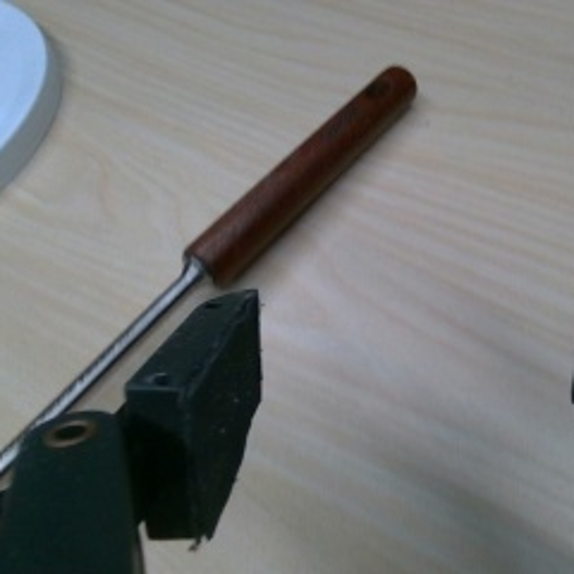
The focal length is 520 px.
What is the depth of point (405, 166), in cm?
21.0
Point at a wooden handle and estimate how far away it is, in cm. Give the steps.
Position in the image: (273, 202)
Opposite edges: (290, 156), (322, 192)
Apparent size = √((322 - 290)² + (192 - 156)²) = 48 px
Real size ≈ 1.8 cm
Depth = focal length · real size / apparent size = 520 · 1.8 / 48 = 19.5 cm
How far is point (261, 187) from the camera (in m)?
0.19
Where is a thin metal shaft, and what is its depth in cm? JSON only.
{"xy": [84, 381], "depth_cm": 16.3}
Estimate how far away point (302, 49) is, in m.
0.26
